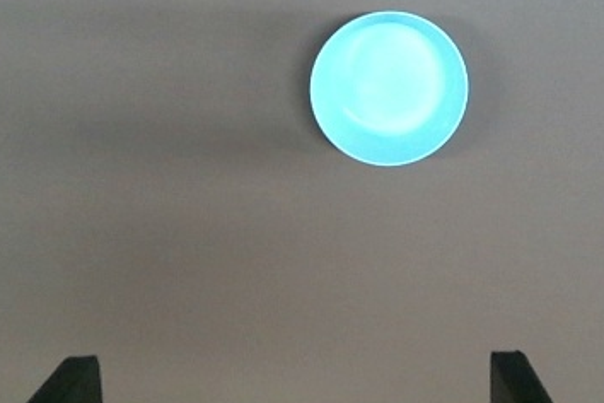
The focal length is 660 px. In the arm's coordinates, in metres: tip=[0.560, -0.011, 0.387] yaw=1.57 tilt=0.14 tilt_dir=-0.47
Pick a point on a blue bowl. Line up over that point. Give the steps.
Blue bowl: pixel (388, 79)
Where the gripper would land: (353, 81)
Gap right in the image ≈ 0.028 m
Gap up in the image ≈ 0.002 m
Image right, in the arm's axes = (cos(yaw), sin(yaw)) = (cos(1.57), sin(1.57)) = (0.001, 1.000)
Image up, in the arm's axes = (-sin(yaw), cos(yaw)) = (-1.000, 0.001)
Move = gap right × image right + gap up × image up = 0.028 × (0.001, 1.000) + 0.002 × (-1.000, 0.001) = (-0.002, 0.028) m
Target = tip + move = (0.560, -0.011) + (-0.002, 0.028) = (0.558, 0.017) m
Length of the move = √((-0.002)² + 0.028²) = 0.028 m
Already lined up (within 0.02 m)? 0.028 ≥ 0.02, so no
